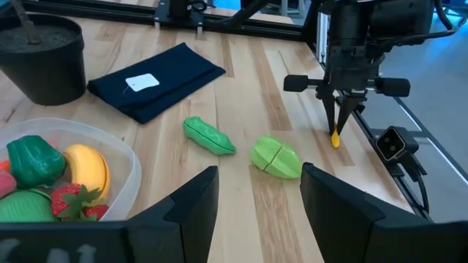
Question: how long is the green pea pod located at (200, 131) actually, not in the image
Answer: 8.6 centimetres

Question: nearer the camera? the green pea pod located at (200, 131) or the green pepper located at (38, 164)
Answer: the green pepper

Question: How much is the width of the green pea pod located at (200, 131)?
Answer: 3.0 centimetres

